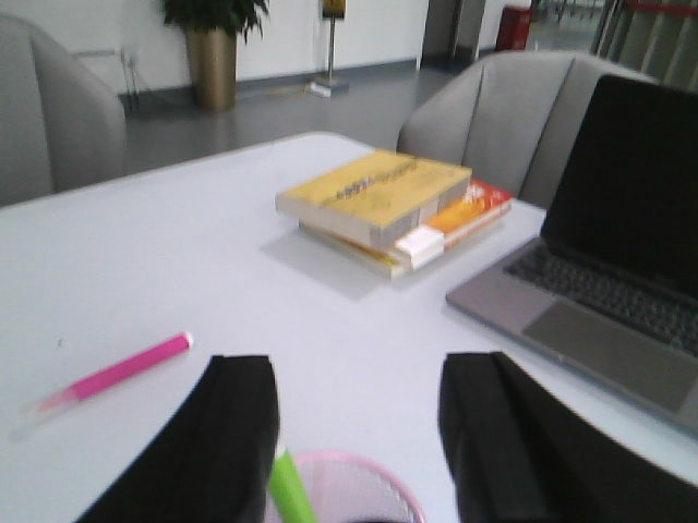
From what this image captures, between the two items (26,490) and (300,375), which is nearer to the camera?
(26,490)

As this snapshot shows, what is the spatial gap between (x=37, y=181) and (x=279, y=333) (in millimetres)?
813

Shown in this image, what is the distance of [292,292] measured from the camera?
0.537 metres

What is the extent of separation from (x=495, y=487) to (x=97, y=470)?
350mm

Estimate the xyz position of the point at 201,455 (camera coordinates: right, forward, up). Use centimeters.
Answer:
(-2.2, 8.2, -3.1)

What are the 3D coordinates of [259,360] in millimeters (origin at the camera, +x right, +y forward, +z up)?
(-17, 108, -22)

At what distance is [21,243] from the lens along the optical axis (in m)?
0.581

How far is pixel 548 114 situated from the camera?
0.997m

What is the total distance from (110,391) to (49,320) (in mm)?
113

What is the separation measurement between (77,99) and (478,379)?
1114 mm

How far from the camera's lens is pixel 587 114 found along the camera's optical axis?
1.950ft

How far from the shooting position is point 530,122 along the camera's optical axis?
100.7cm

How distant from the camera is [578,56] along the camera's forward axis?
0.979 meters

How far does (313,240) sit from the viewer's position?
63.0cm

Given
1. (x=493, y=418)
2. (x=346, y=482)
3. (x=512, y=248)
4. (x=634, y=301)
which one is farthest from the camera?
(x=512, y=248)

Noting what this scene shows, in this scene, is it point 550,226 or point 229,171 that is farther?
point 229,171

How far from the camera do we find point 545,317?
51.5 centimetres

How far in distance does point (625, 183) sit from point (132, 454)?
538 millimetres

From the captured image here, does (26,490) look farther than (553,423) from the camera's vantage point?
Yes

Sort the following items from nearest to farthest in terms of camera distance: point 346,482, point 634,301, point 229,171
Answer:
point 346,482, point 634,301, point 229,171

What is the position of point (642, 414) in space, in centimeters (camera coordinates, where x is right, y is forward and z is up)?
(23.5, 42.9, -13.1)

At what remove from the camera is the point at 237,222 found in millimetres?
655

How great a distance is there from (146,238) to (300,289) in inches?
7.77
